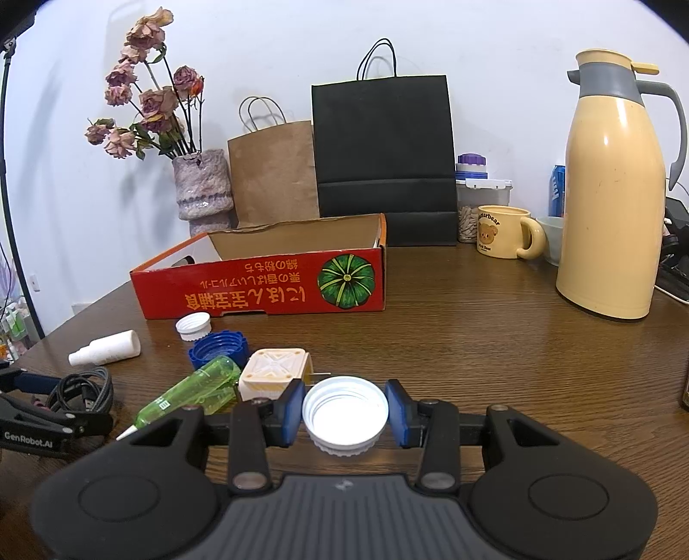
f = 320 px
Prompt: Point to a white cap, then give the depth in centimetres.
Response: (x=345, y=414), 12.9 cm

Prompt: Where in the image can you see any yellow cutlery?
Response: No yellow cutlery visible.

Prompt: Okay, the surface at (x=95, y=443) versus the surface at (x=286, y=161): which one's closer to the camera?
Response: The surface at (x=95, y=443).

Prompt: Determine the distance from the surface at (x=435, y=160) to the surface at (x=113, y=302).
Response: 62.3 cm.

